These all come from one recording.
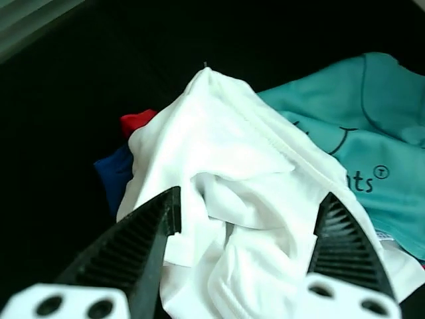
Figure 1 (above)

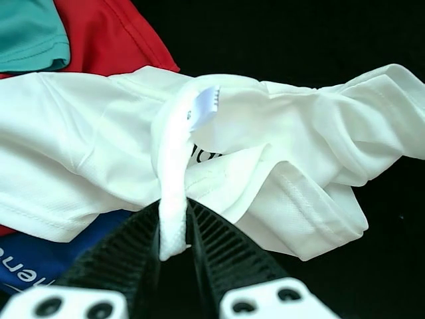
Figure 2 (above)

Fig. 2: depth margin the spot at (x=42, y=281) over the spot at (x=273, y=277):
14.6 cm
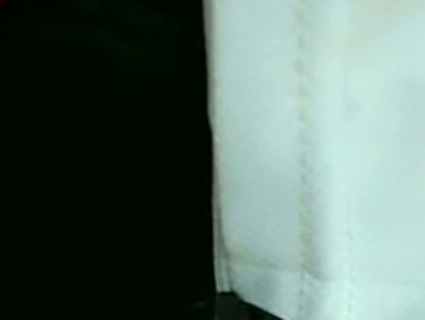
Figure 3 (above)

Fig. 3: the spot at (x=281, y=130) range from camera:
13.1 cm
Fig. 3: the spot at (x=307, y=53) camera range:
12.9 cm
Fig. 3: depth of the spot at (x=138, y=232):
14.1 cm
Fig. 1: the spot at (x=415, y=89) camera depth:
31.4 cm
